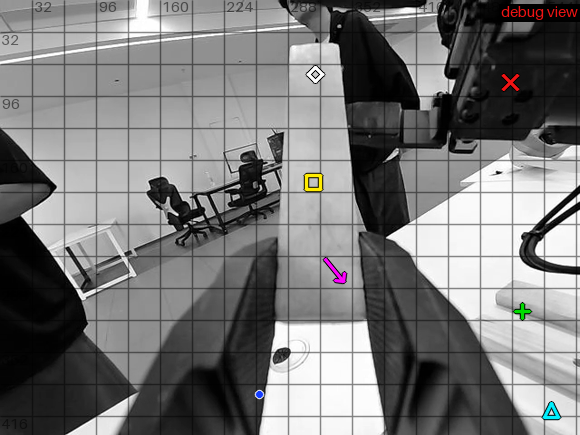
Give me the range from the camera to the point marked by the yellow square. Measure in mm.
102 mm
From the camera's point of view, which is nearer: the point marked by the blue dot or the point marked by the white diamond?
the point marked by the blue dot
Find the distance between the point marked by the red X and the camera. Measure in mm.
106 mm
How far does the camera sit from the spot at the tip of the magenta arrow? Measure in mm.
85 mm
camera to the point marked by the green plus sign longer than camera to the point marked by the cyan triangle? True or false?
true
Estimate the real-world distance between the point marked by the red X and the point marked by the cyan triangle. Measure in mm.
286 mm
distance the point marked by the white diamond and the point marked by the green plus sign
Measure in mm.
370 mm
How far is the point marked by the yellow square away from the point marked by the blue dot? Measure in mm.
70 mm
